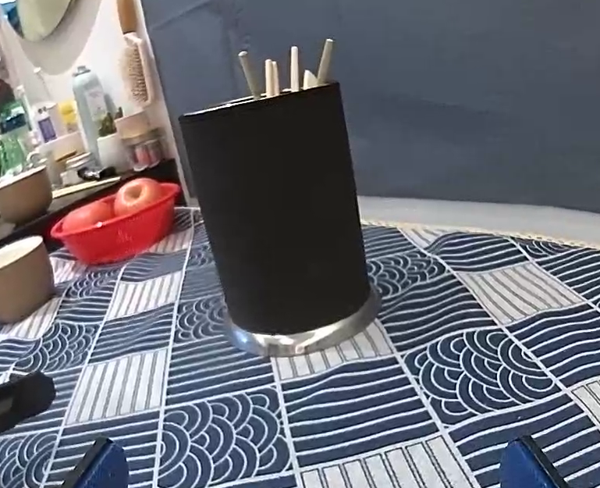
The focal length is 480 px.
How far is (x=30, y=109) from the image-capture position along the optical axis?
1.00m

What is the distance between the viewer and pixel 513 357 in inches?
10.11

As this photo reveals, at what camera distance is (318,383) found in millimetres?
272

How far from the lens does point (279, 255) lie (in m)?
0.29

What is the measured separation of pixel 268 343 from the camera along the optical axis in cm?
31.2

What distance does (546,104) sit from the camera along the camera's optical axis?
0.41 m

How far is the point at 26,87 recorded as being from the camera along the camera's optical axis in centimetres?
106.2

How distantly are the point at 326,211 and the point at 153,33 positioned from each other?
605 millimetres

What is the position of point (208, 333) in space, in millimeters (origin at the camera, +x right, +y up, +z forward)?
(-70, -67, 357)

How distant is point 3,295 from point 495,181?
1.729 ft

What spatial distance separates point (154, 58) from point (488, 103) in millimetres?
551

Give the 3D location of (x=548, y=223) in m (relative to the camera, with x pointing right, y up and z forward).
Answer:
(0.239, 0.026, 0.424)

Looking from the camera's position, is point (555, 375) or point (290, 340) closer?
point (555, 375)

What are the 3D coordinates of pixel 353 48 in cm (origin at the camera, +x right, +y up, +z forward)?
(5.9, 22.4, 51.5)

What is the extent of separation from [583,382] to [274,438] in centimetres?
17.0

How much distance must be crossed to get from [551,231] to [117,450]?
1.374 ft

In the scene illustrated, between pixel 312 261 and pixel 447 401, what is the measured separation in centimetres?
11.8

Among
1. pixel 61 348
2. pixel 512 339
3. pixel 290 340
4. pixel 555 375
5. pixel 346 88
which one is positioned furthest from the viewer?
pixel 346 88

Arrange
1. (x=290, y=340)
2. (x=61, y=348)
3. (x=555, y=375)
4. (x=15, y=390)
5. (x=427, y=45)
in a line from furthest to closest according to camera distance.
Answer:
(x=427, y=45) > (x=61, y=348) > (x=290, y=340) > (x=555, y=375) > (x=15, y=390)

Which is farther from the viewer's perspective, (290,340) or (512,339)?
(290,340)

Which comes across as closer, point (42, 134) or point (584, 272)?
point (584, 272)

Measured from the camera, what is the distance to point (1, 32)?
1.09m

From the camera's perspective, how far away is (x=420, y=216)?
1.671ft
